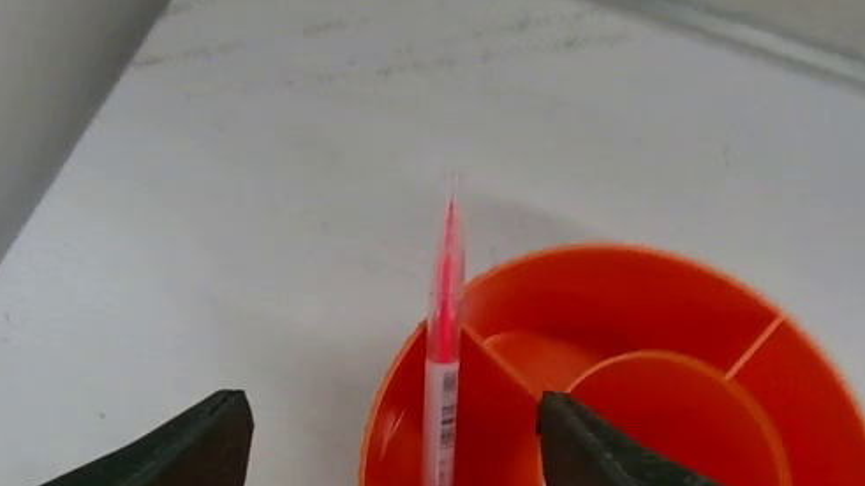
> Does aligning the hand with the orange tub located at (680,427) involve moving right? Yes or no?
Yes
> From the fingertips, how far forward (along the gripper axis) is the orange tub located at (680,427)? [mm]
Roughly 13 millimeters.
